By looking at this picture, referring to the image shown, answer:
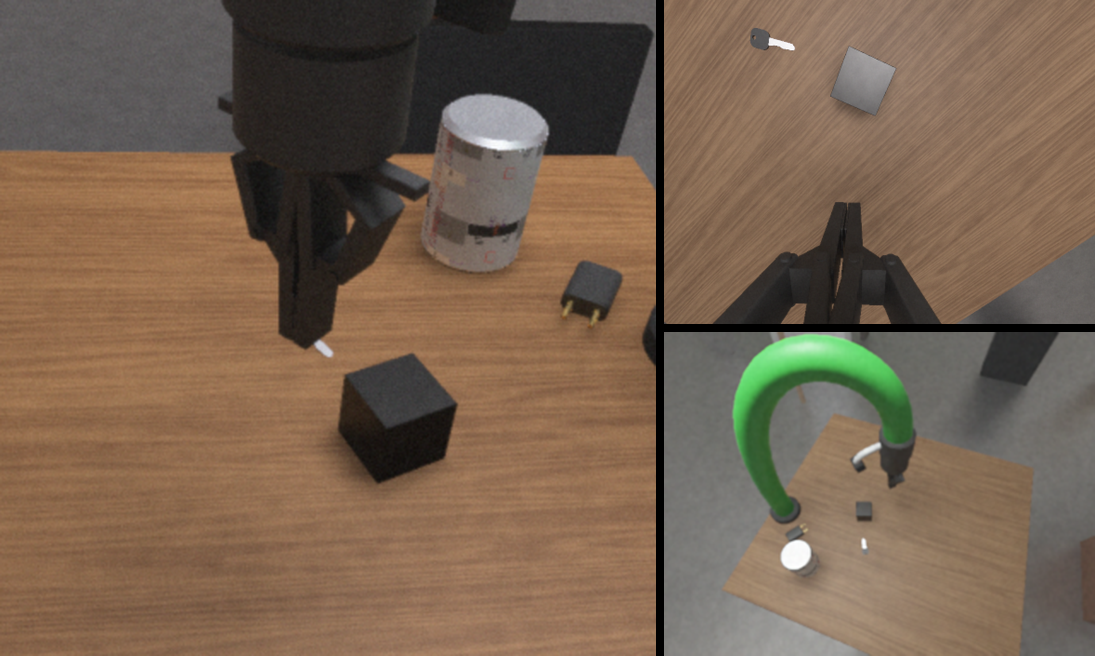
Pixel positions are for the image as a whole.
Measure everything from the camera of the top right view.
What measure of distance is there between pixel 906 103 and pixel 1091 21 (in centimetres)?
20.4

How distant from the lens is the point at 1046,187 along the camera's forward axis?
302mm

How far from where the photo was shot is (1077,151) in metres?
0.288

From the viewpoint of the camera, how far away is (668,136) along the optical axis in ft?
0.793

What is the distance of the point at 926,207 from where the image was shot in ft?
0.981

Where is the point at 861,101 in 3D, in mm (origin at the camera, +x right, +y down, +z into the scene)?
(-18, -56, 203)

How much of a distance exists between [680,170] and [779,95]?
164 millimetres

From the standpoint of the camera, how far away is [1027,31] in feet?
0.781

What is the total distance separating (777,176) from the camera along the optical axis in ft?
0.881

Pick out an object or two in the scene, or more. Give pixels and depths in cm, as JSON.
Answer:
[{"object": "block", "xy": [862, 81], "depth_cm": 19.7}, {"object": "key", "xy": [766, 41], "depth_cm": 21.6}]

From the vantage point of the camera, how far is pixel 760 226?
0.953 ft

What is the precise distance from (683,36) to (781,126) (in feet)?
0.435

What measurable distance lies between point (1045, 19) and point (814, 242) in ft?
1.231

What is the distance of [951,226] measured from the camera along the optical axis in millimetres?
311

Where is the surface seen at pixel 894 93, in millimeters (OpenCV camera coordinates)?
(16, -78, 247)
